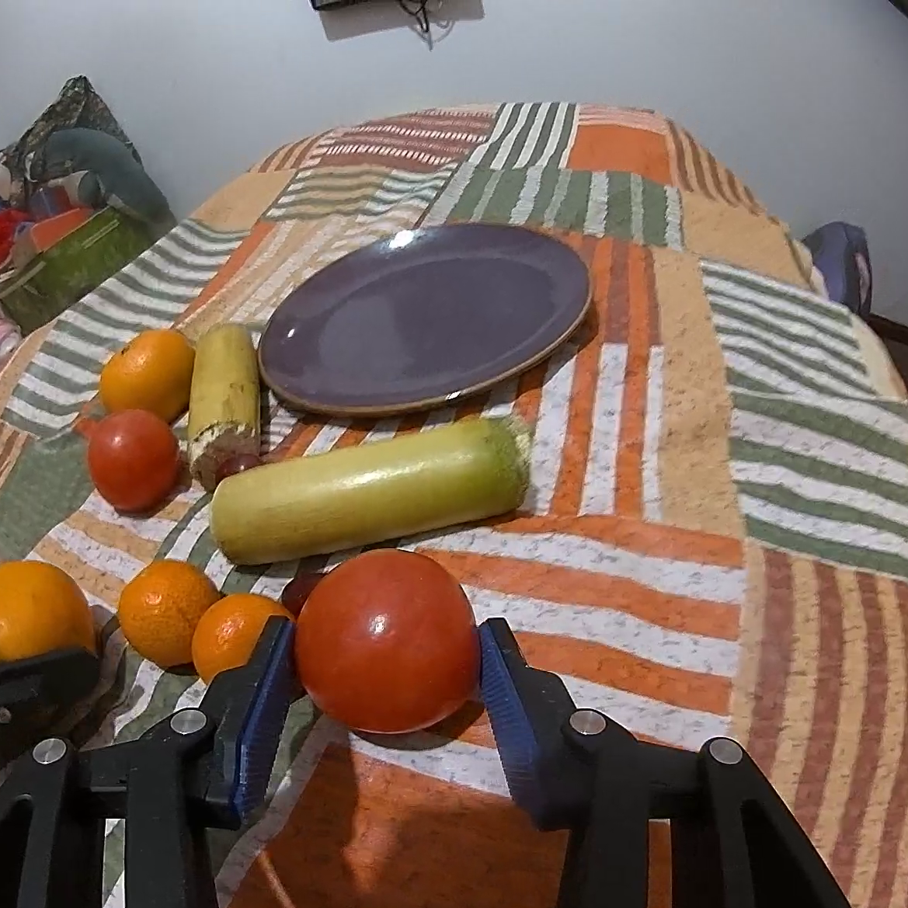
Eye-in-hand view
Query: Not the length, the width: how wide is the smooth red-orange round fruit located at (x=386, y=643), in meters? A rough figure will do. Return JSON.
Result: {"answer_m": 0.04}
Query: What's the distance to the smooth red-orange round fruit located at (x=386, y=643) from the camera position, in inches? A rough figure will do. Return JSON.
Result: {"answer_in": 4}
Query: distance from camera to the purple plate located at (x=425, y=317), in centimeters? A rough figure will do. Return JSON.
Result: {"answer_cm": 25}
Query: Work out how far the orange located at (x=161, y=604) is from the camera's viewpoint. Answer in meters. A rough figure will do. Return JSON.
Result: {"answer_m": 0.14}
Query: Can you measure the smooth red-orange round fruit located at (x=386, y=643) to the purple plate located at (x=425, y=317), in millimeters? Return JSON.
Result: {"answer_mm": 212}
